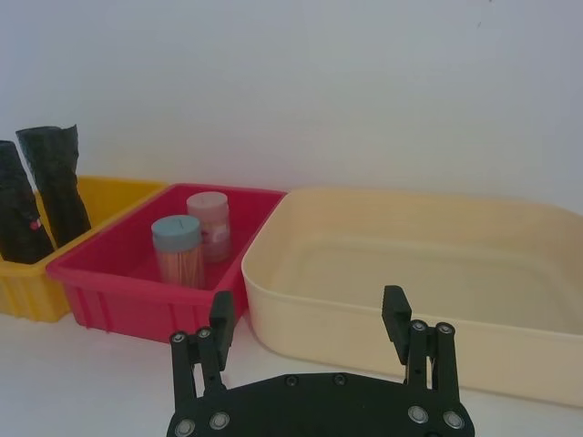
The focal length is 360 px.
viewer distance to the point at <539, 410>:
276 mm
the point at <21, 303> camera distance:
346 mm
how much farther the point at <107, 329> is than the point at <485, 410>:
64 mm
